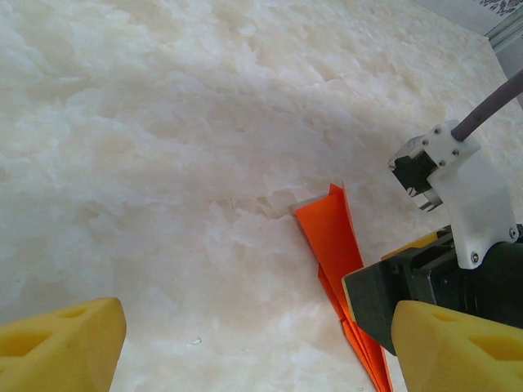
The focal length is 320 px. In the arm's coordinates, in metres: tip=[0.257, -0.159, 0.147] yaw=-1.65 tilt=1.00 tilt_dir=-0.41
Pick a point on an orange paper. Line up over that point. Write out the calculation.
Orange paper: at (325, 220)
Going straight down, the gripper lands at: (159, 337)
Gap right in the picture ≈ 0.132 m
Gap up in the picture ≈ 0.102 m
Picture right, in the arm's axes = (cos(yaw), sin(yaw)) = (cos(-1.65), sin(-1.65)) = (-0.079, -0.997)
Picture up, in the arm's axes = (-sin(yaw), cos(yaw)) = (0.997, -0.079)
Move = gap right × picture right + gap up × picture up = 0.132 × (-0.079, -0.997) + 0.102 × (0.997, -0.079) = (0.091, -0.140) m
Target = tip + move = (0.257, -0.159) + (0.091, -0.140) = (0.348, -0.299) m
Distance to move = √(0.091² + (-0.140)²) = 0.167 m
Lined up before moving (within 0.02 m)? 0.167 ≥ 0.02, so no
